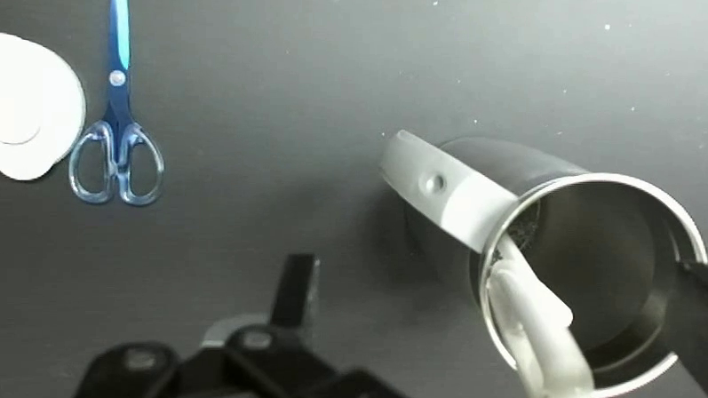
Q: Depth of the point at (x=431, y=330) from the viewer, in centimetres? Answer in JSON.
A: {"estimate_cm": 48.0}
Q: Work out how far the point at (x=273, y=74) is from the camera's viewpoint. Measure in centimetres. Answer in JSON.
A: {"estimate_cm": 45.4}
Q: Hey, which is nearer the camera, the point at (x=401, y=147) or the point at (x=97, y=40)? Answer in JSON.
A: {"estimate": "point at (x=401, y=147)"}
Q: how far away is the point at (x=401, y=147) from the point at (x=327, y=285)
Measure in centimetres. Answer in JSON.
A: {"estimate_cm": 21.1}
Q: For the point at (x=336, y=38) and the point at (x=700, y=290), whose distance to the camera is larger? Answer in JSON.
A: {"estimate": "point at (x=336, y=38)"}
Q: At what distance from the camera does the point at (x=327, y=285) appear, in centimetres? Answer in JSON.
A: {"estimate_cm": 47.4}
